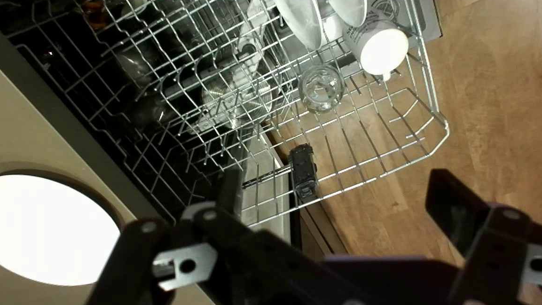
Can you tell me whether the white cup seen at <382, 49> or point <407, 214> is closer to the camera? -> the white cup seen at <382, 49>
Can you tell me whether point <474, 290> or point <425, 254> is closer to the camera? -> point <474, 290>
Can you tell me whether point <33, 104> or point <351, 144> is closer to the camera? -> point <33, 104>
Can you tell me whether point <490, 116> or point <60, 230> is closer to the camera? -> point <60, 230>
